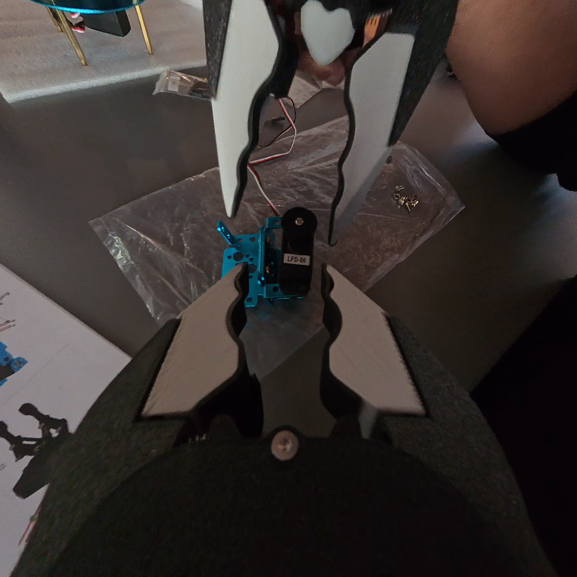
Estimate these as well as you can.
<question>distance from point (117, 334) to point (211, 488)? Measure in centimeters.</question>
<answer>About 14.6 centimeters.</answer>
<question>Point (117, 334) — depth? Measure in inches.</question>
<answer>6.1 inches.</answer>
